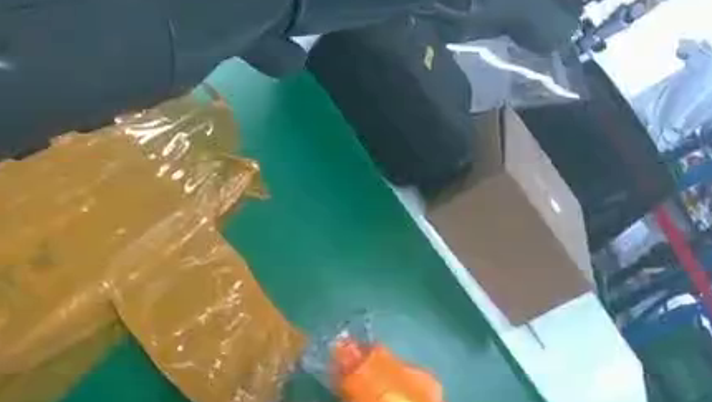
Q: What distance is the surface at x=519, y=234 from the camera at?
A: Around 898 millimetres.
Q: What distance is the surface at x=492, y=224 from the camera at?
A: Around 897 millimetres.
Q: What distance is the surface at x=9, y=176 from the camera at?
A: Around 413 millimetres.
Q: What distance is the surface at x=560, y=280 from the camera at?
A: Around 916 millimetres.
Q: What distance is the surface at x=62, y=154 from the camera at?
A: Around 455 millimetres.
